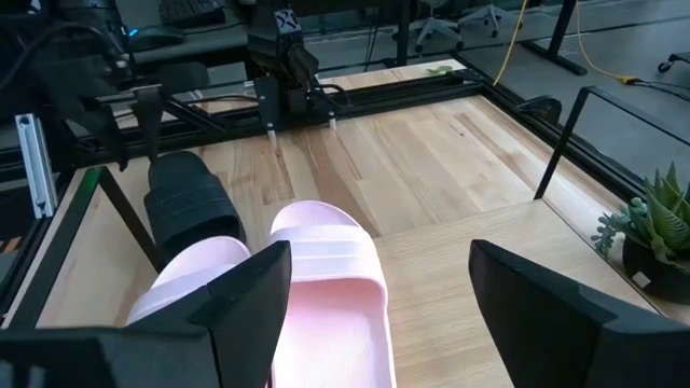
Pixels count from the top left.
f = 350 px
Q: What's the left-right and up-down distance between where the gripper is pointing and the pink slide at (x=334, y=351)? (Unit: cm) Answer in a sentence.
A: Correction is 2.3 cm left and 12.9 cm down.
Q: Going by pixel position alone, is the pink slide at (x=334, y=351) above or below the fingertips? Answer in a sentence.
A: In the photo, the pink slide at (x=334, y=351) is below the fingertips.
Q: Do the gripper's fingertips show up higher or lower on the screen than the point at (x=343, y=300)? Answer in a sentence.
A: The gripper's fingertips are higher in the photo.
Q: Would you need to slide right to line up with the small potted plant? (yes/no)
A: yes
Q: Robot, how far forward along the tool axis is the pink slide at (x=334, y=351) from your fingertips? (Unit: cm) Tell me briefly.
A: 9.0 cm along the approach axis.
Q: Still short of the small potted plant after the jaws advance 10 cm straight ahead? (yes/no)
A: yes
